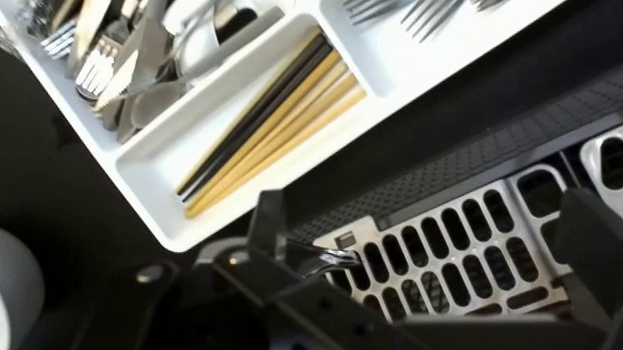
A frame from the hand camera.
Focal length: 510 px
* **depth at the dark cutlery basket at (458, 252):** 27 centimeters
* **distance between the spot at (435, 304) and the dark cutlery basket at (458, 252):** 3 centimeters
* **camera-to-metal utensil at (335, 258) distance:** 30 centimeters
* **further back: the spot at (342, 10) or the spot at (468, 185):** the spot at (342, 10)
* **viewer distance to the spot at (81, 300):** 54 centimeters
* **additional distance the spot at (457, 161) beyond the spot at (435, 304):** 6 centimeters
